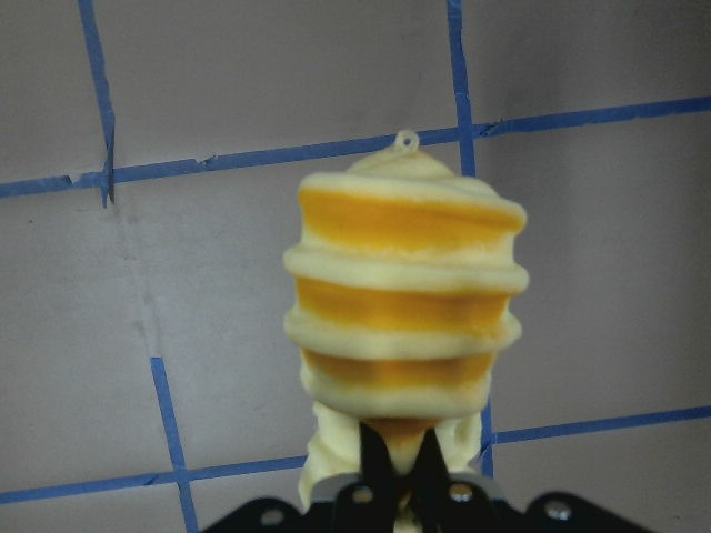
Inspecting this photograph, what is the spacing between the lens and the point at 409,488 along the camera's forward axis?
0.464 feet

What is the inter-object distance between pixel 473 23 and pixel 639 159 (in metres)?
0.15

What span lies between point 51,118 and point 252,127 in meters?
0.14

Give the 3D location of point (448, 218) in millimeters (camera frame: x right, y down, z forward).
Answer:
(23, -12, 129)

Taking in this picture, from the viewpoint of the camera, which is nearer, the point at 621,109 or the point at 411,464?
the point at 411,464

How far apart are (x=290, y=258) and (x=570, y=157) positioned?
29.8 centimetres

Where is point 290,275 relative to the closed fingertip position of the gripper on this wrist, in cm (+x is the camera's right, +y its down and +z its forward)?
(-6.2, -5.1, 22.2)

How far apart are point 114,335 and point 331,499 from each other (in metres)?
0.32

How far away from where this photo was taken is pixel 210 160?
36.3 centimetres

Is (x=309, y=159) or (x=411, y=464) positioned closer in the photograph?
(x=411, y=464)

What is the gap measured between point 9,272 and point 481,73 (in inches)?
14.46

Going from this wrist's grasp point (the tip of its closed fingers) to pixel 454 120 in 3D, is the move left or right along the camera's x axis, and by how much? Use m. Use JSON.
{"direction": "right", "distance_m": 0.056}

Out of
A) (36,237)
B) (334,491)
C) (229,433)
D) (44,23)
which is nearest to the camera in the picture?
(334,491)

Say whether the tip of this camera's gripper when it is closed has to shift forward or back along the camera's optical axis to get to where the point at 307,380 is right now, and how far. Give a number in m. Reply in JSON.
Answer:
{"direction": "back", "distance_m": 0.022}

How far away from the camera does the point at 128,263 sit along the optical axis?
377 millimetres

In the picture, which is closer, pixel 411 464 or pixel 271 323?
pixel 411 464

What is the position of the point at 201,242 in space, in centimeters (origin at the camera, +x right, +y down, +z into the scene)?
(-11.3, -1.7, 37.5)

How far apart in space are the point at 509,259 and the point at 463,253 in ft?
0.05

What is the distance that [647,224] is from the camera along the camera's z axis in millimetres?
382

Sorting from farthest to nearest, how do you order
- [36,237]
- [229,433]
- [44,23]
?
[229,433] > [36,237] > [44,23]

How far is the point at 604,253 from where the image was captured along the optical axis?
0.39 meters

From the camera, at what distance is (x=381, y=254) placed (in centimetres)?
12.9

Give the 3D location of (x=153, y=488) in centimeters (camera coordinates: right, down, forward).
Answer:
(-16.4, 17.9, 41.5)

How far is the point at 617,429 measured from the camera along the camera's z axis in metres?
0.42

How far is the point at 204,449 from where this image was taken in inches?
16.12

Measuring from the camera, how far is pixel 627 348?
0.40 meters

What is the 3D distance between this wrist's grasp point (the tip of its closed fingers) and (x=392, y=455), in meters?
0.02
